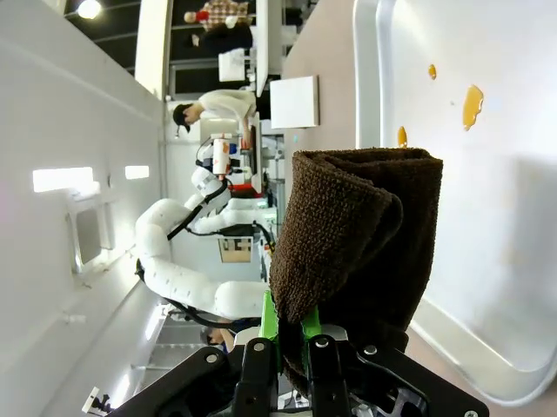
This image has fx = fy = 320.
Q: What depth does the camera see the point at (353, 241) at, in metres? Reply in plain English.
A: Measured from the camera, the point at (353, 241) is 0.107 metres away.
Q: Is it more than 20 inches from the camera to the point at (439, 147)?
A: Nope
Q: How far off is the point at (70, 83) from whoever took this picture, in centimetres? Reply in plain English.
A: Seen from the camera, the point at (70, 83) lies at a depth of 237.4 centimetres.
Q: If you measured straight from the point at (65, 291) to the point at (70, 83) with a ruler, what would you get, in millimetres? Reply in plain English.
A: The distance from the point at (65, 291) to the point at (70, 83) is 1924 millimetres.
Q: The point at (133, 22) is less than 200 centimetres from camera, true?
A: Nope
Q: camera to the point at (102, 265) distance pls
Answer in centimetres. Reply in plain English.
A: The z-distance from the camera to the point at (102, 265) is 313.1 centimetres.
